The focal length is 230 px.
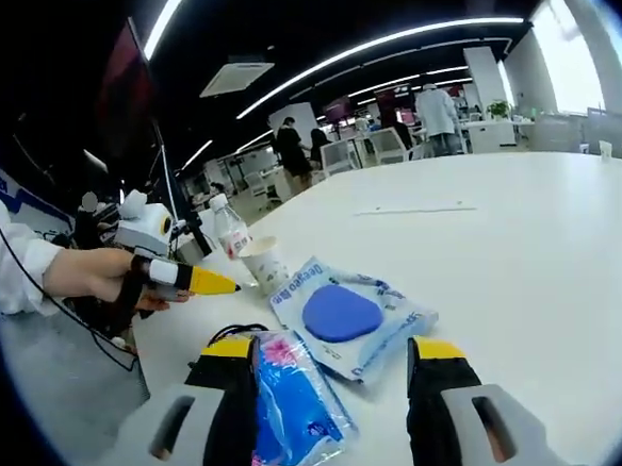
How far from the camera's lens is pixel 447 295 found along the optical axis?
0.213 meters

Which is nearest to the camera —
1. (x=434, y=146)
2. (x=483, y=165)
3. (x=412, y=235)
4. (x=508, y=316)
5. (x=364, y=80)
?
(x=508, y=316)

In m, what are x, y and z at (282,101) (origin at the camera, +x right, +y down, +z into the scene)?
(-0.800, -3.429, 5.115)

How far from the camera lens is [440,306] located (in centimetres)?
20.4

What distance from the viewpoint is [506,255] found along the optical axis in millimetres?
214

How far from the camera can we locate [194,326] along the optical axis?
1.131 feet

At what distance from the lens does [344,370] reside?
0.556 ft

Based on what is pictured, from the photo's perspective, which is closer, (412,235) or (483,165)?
(412,235)

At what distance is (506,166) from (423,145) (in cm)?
240.5

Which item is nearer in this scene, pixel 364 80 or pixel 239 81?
pixel 239 81

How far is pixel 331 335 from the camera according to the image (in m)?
0.219

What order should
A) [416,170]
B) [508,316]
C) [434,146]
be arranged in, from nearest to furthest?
[508,316] < [416,170] < [434,146]

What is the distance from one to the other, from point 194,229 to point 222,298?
0.451 m

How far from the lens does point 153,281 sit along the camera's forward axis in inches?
7.49

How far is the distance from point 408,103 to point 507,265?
3.353 metres

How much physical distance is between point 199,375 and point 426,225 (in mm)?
406

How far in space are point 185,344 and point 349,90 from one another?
5976mm

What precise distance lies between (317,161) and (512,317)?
10.169 feet

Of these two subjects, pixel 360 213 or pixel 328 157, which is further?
pixel 328 157

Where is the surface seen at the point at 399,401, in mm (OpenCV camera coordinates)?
(69, 137, 133)

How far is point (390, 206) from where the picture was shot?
0.512 m

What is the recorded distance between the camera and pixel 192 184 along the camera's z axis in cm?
512.5

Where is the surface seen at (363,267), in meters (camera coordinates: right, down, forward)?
(0.080, 0.053, 0.332)
